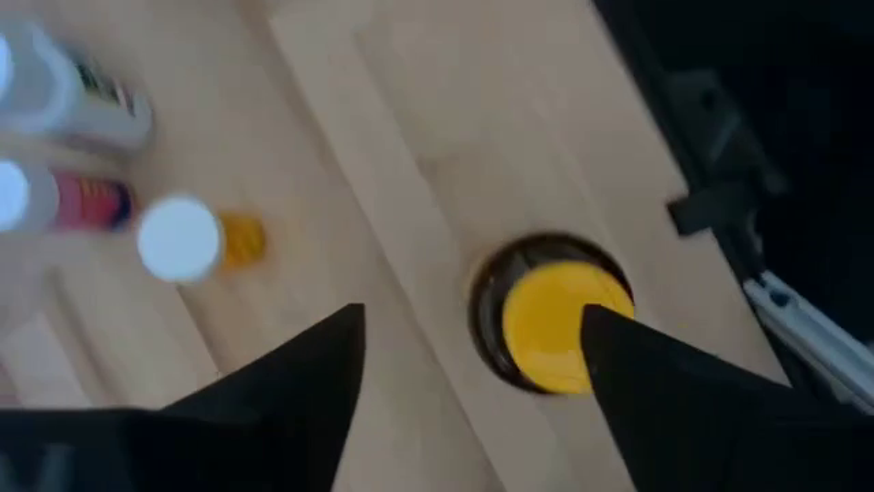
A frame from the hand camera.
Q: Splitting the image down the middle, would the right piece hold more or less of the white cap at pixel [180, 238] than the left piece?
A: less
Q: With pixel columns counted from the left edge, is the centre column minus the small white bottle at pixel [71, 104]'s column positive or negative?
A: positive
